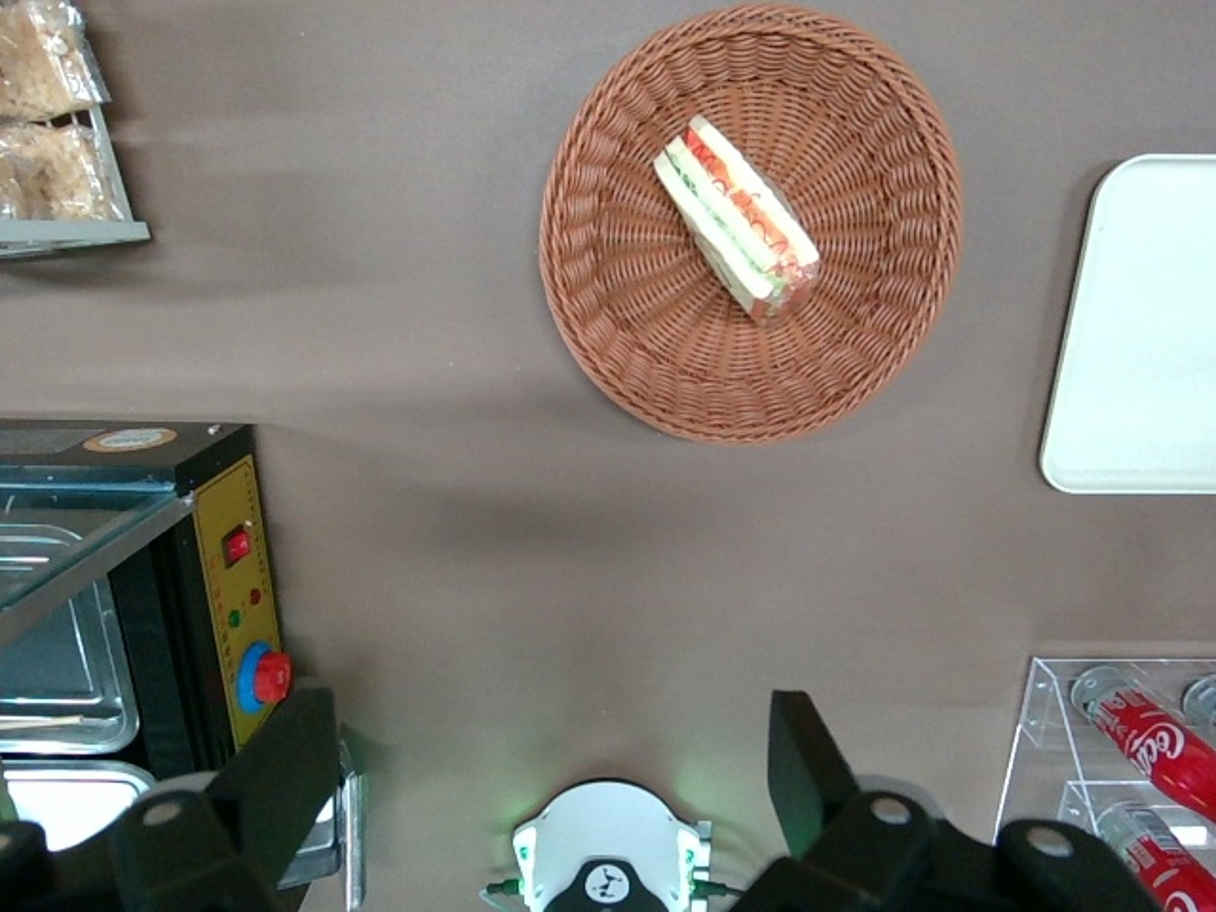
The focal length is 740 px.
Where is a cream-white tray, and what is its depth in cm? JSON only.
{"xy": [1140, 323], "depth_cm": 58.3}
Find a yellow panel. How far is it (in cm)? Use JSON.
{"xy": [240, 588], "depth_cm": 59.0}
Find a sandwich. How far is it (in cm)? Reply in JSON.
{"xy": [738, 215], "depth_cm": 46.7}
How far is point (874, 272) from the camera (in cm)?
55.6
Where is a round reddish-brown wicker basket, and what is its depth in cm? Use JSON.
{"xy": [627, 323], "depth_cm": 57.2}
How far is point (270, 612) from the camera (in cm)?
64.6
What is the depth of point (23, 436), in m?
0.568
